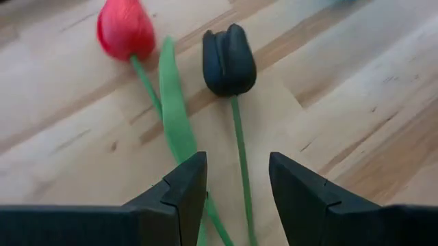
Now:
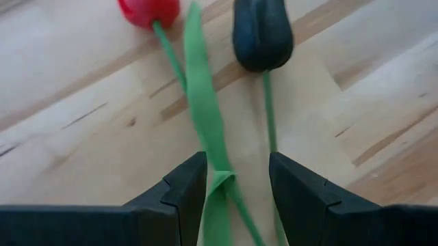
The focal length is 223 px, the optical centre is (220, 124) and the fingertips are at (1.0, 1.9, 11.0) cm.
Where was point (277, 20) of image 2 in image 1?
[237, 54]
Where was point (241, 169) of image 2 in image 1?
[214, 185]
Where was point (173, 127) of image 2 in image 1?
[151, 150]
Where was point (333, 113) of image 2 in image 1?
[297, 130]
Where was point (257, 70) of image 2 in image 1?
[226, 95]
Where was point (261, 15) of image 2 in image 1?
[225, 49]
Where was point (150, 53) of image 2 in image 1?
[128, 83]
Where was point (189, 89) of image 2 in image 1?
[164, 114]
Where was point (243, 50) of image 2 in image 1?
[212, 78]
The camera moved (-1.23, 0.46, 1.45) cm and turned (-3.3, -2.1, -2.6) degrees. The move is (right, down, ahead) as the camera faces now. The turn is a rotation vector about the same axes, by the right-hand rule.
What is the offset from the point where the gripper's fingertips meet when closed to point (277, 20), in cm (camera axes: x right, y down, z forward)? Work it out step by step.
Same point in image 1: (237, 54)
Lens distortion: small
With the camera's turn undone = (237, 54) rotated by (3.3, 2.1, 2.6) degrees = (249, 40)
Shift in x = 249 − 277 = -28 px
Pixels from centre = 249 − 220 = 29 px
Depth = (focal length × move right − pixels from centre × move ahead) / shift = (223 × (-1.23) − 29 × 1.45) / (-28) = (-274.29 − 42.05) / (-28) = -316.34 / (-28) = 11.3 cm
Right of the camera = (x − centre x) × depth / focal length = (277 − 220) × 11.3 / 223 = 2.9 cm
Down from the camera = (y − centre y) × depth / focal length = (20 − 124) × 11.3 / 223 = -5.3 cm
Offset = (right, down, depth) − fingertips = (2.9, -5.3, 11.3) − (1.0, 1.9, 11.0) = (1.9, -7.2, 0.3) cm
Would closing now pinch that exact spot? no
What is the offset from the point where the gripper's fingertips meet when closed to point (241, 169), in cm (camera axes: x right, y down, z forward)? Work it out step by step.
Same point in image 1: (214, 185)
Lens distortion: small
With the camera's turn undone = (214, 185) rotated by (3.3, 2.1, 2.6) degrees = (220, 171)
Shift in x = 220 − 241 = -21 px
Pixels from centre = 220 − 220 = 0 px
Depth = (focal length × move right − pixels from centre × move ahead) / shift = (223 × (-1.23) − 0 × 1.45) / (-21) = (-274.29 − 0) / (-21) = -274.29 / (-21) = 13.1 cm
Right of the camera = (x − centre x) × depth / focal length = (241 − 220) × 13.1 / 223 = 1.2 cm
Down from the camera = (y − centre y) × depth / focal length = (169 − 124) × 13.1 / 223 = 2.6 cm
Offset = (right, down, depth) − fingertips = (1.2, 2.6, 13.1) − (1.0, 1.9, 11.0) = (0.2, 0.7, 2.1) cm
Would closing now pinch that exact spot? no
